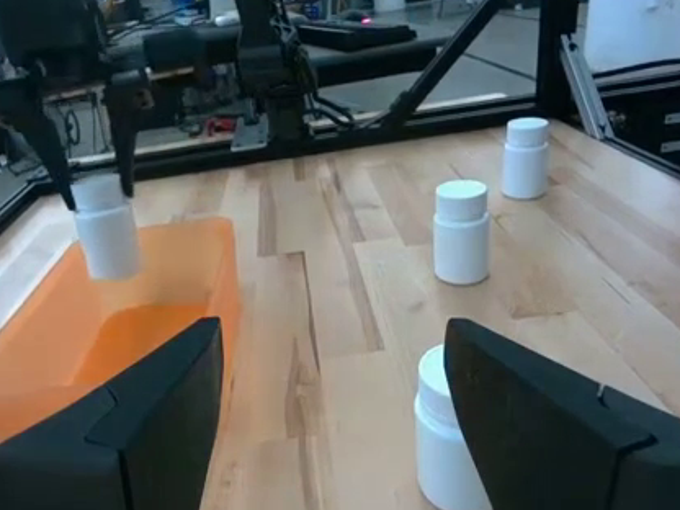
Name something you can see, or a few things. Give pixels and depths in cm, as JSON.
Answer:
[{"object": "cap", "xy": [97, 196], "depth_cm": 33.5}]

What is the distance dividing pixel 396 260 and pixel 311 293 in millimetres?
74

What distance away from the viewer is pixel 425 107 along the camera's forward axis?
744mm

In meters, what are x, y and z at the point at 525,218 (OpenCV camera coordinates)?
(0.153, -0.031, 0.456)

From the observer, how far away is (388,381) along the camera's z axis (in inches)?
12.24

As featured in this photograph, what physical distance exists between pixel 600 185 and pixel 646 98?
0.31m

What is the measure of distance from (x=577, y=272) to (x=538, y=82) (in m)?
0.42

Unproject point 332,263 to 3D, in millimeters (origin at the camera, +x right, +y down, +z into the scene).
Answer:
(-7, 7, 420)

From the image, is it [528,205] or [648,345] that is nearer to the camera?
[648,345]

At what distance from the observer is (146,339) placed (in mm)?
365

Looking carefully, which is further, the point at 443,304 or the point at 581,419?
the point at 443,304

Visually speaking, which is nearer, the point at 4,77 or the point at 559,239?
the point at 4,77

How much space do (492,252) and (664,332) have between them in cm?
12.6

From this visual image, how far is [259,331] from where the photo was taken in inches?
14.14

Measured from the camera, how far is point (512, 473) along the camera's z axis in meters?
0.08

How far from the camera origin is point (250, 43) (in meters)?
0.61

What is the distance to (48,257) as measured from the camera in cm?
49.9

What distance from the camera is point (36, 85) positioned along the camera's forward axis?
0.29 m
